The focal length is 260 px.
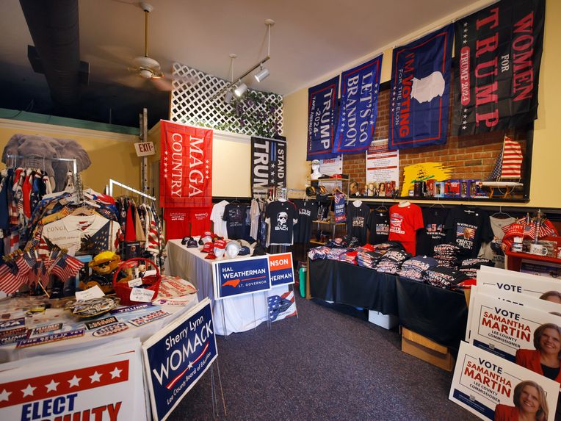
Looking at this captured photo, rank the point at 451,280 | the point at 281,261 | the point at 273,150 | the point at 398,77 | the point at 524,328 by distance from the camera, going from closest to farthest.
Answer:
the point at 524,328, the point at 451,280, the point at 281,261, the point at 398,77, the point at 273,150

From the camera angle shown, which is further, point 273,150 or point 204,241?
point 273,150

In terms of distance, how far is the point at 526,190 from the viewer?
7.72ft

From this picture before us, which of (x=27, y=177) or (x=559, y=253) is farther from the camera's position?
(x=27, y=177)

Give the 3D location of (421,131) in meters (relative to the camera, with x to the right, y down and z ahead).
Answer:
(1.68, -0.94, 3.10)

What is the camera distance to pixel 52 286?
60.2 inches

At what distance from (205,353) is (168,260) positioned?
259cm

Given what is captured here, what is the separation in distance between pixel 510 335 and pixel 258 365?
1.79 m

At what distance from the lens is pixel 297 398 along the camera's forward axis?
5.91ft

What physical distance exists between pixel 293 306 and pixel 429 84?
9.88 feet

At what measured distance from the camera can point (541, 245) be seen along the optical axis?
179cm

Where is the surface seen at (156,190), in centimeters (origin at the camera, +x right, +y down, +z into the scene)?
(-231, -37, 488)

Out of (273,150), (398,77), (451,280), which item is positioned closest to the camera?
(451,280)

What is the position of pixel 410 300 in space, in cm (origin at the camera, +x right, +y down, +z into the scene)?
(122, 84, 243)

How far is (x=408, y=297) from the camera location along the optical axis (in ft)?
8.02

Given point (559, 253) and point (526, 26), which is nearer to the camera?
point (559, 253)

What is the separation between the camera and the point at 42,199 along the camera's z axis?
1967 mm

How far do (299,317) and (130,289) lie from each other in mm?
2058

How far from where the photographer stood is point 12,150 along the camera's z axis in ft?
14.9

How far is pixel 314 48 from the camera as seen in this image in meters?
3.60

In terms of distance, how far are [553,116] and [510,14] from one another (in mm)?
1039

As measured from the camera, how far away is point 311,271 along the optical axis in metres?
3.45

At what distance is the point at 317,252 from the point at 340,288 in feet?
1.68
